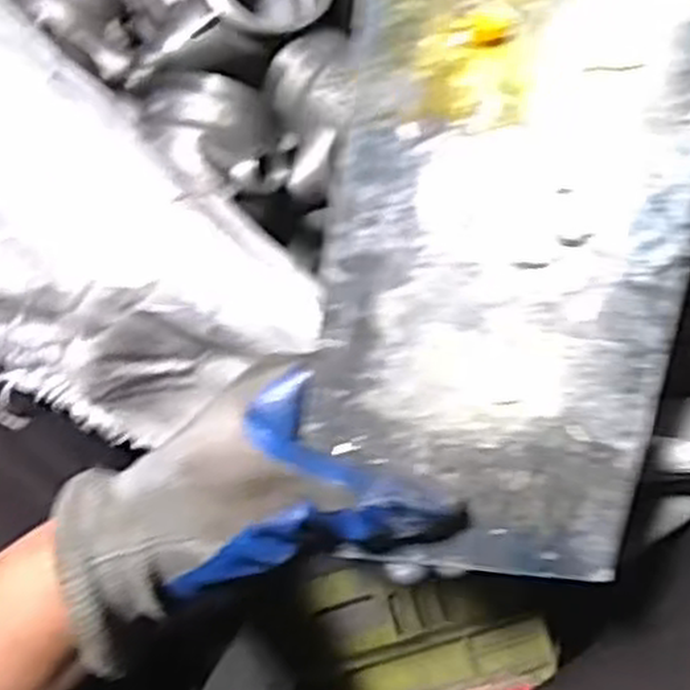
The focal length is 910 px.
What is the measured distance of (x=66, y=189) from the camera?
1.269ft

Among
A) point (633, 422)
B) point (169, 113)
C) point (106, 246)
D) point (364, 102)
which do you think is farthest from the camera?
point (169, 113)

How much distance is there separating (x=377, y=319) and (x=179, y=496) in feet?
0.282

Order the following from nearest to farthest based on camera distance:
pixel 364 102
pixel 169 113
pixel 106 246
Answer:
pixel 364 102 < pixel 106 246 < pixel 169 113

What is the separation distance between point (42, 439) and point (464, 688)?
10.42 inches

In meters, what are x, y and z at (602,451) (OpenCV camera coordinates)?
(0.092, 0.038, 0.316)

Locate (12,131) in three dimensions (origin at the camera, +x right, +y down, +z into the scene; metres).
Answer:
(-0.133, -0.086, 0.382)

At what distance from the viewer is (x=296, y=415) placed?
30.8 cm

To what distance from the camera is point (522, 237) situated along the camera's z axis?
294 mm

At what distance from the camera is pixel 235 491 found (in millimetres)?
290

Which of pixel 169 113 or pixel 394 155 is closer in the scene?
pixel 394 155

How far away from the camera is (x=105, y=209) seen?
387mm

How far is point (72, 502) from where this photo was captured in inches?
12.04

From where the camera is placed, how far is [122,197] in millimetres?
386

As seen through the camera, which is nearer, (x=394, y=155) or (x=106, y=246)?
(x=394, y=155)

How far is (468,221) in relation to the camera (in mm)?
293

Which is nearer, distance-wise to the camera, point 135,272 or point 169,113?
point 135,272

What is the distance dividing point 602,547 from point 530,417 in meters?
0.060

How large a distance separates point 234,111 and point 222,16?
87mm

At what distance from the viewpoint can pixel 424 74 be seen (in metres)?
0.281

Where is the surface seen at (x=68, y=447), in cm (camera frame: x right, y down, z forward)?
(-14.0, 5.3, 47.5)

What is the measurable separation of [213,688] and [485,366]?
0.166 metres

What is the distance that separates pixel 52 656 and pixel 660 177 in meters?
0.256
